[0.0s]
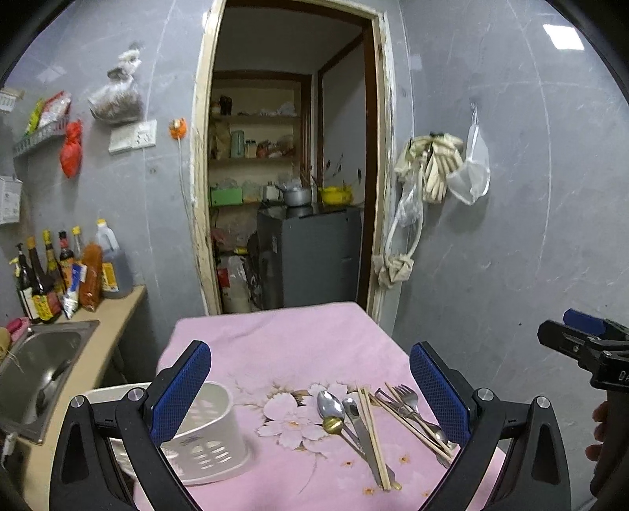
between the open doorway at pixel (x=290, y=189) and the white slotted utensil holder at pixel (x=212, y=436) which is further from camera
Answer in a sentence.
Comparing how far the open doorway at pixel (x=290, y=189) and the white slotted utensil holder at pixel (x=212, y=436) are from the camera, the farther is the open doorway.
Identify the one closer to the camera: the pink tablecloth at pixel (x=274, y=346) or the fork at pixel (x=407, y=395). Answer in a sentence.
Comparing the pink tablecloth at pixel (x=274, y=346) and the fork at pixel (x=407, y=395), the smaller distance from the camera belongs to the fork.
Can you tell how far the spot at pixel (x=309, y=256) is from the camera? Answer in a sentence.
The depth of the spot at pixel (x=309, y=256) is 128.5 centimeters.
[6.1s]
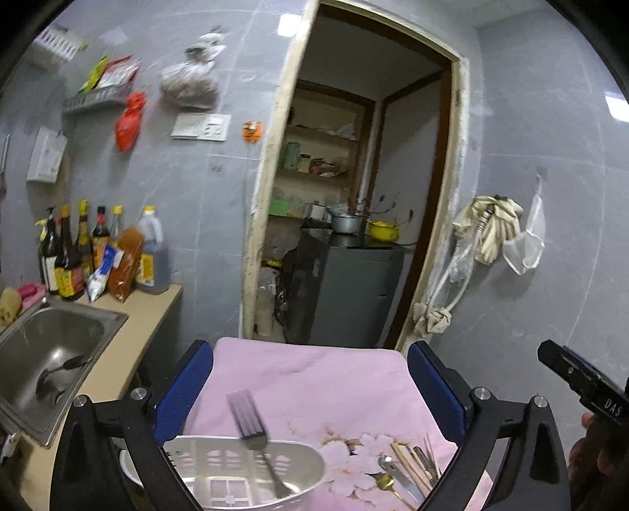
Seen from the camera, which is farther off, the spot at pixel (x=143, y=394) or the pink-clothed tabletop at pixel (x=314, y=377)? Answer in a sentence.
Comparing the spot at pixel (x=143, y=394) with the pink-clothed tabletop at pixel (x=314, y=377), the object at greater depth is the pink-clothed tabletop at pixel (x=314, y=377).
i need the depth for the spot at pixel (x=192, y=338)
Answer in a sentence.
In this image, the depth of the spot at pixel (x=192, y=338) is roughly 77.8 centimeters.
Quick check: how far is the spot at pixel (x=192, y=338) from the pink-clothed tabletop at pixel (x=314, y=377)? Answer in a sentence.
A string stretched from the spot at pixel (x=192, y=338) to the pink-clothed tabletop at pixel (x=314, y=377) would measure 54.3 centimeters.
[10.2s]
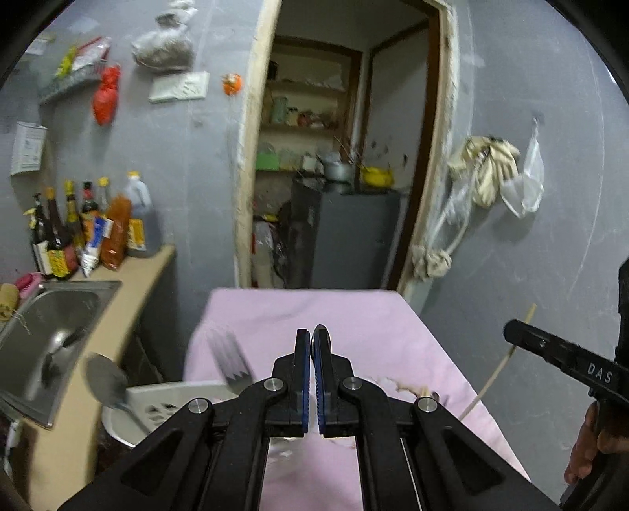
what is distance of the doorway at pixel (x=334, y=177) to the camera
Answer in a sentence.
Along the camera's viewing axis, the doorway at pixel (x=334, y=177) is 138.5 centimeters out.
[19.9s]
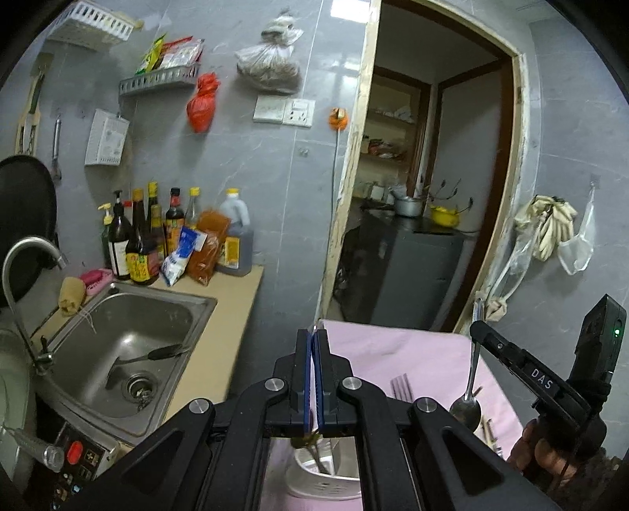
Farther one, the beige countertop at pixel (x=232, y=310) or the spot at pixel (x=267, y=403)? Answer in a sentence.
Of the two, the beige countertop at pixel (x=232, y=310) and the spot at pixel (x=267, y=403), the farther is the beige countertop at pixel (x=232, y=310).
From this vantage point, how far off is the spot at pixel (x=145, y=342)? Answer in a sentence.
The estimated depth of the spot at pixel (x=145, y=342) from the camera is 54.2 centimeters.
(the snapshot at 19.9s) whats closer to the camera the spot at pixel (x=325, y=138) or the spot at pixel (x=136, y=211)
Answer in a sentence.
When the spot at pixel (x=325, y=138) and the spot at pixel (x=136, y=211) are compared by distance to the camera, the closer is the spot at pixel (x=136, y=211).
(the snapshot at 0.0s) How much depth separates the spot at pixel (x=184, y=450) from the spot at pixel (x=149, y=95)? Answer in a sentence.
The depth offset of the spot at pixel (x=149, y=95) relative to the spot at pixel (x=184, y=450) is 32.4 centimeters.
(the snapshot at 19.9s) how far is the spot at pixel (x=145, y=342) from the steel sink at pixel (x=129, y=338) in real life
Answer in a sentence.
Between the steel sink at pixel (x=129, y=338) and the spot at pixel (x=145, y=342), the distance is 5.4 centimeters.
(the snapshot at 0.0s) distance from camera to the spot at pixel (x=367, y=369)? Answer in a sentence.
The depth of the spot at pixel (x=367, y=369) is 40.4 centimeters.
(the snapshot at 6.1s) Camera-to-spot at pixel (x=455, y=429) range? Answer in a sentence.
The spot at pixel (x=455, y=429) appears at a camera distance of 5.9 centimeters.
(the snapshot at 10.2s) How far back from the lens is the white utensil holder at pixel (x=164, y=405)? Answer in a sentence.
The distance from the camera to the white utensil holder at pixel (x=164, y=405) is 16.6 centimeters.
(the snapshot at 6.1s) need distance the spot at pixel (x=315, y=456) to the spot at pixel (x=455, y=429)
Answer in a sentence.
A string stretched from the spot at pixel (x=315, y=456) to the spot at pixel (x=455, y=429) would measure 17.5 centimeters.
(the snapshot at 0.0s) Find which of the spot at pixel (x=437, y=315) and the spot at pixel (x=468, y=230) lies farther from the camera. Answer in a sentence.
When the spot at pixel (x=437, y=315) and the spot at pixel (x=468, y=230) are compared by camera distance, the farther is the spot at pixel (x=437, y=315).
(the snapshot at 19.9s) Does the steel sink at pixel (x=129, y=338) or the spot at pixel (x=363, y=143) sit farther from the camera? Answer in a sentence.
Between the steel sink at pixel (x=129, y=338) and the spot at pixel (x=363, y=143), the greater distance from the camera belongs to the spot at pixel (x=363, y=143).
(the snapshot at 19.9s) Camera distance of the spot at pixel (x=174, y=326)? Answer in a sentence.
Seen from the camera, the spot at pixel (x=174, y=326) lies at a depth of 54.7 centimeters.
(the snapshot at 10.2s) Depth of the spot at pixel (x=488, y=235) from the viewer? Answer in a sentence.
The estimated depth of the spot at pixel (x=488, y=235) from the camera is 70.2 centimeters.
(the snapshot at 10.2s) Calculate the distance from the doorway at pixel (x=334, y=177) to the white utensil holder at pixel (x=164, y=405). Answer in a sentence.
distance from the doorway at pixel (x=334, y=177) to the white utensil holder at pixel (x=164, y=405) is roughly 143.4 centimeters
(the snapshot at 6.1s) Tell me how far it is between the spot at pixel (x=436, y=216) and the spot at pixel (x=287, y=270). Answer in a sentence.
The spot at pixel (x=436, y=216) and the spot at pixel (x=287, y=270) sit about 117.6 centimeters from each other.
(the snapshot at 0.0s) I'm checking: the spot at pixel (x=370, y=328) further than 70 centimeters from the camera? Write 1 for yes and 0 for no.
0
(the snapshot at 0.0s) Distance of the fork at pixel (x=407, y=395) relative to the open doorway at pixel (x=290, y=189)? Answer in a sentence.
As the crow flies, the open doorway at pixel (x=290, y=189) to the fork at pixel (x=407, y=395) is 137.3 centimeters.
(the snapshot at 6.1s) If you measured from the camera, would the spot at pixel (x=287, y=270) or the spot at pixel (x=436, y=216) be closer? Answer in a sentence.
Between the spot at pixel (x=436, y=216) and the spot at pixel (x=287, y=270), the nearer to the camera turns out to be the spot at pixel (x=436, y=216).
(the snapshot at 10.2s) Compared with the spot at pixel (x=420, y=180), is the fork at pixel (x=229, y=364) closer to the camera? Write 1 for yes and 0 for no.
1
